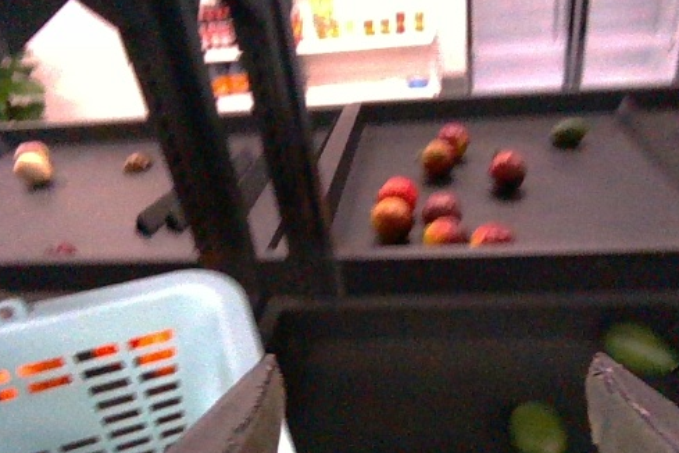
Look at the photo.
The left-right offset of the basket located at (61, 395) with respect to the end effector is 0.204 m to the left.
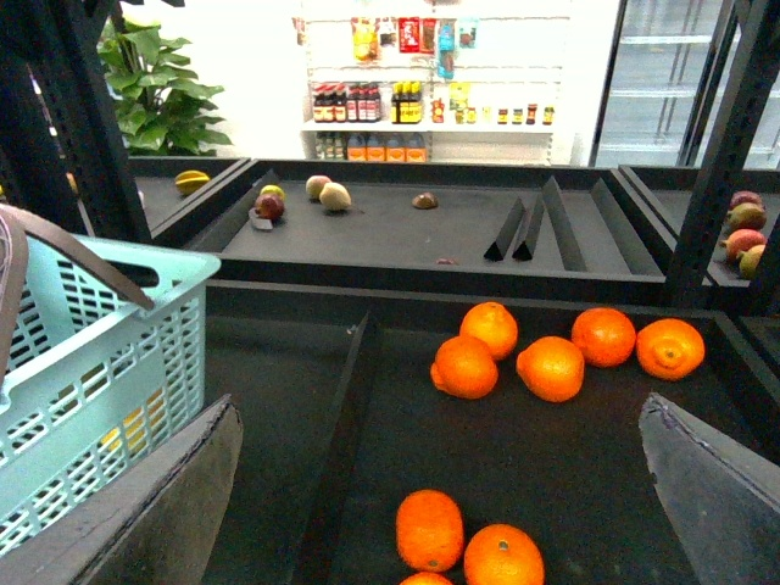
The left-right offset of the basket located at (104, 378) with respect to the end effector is 0.240 m to the left.
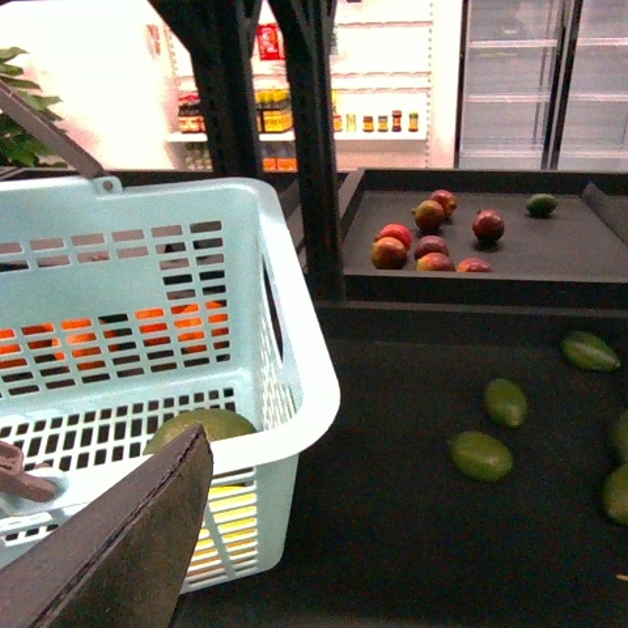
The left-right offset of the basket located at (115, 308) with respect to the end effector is 0.228 m to the left.
